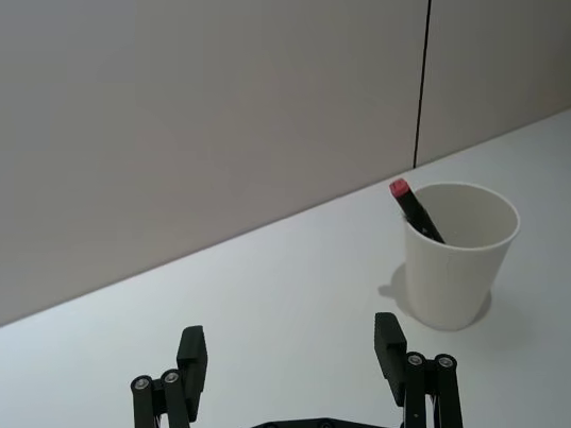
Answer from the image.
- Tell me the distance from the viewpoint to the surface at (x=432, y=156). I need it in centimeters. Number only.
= 60.1
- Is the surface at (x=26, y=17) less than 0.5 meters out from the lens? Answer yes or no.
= yes
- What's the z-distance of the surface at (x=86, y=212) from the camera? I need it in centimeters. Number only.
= 40.6
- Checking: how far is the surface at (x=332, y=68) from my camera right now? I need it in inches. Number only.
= 17.7
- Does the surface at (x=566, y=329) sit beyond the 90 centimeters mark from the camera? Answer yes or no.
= no
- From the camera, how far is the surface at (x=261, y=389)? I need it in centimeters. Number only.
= 35.4
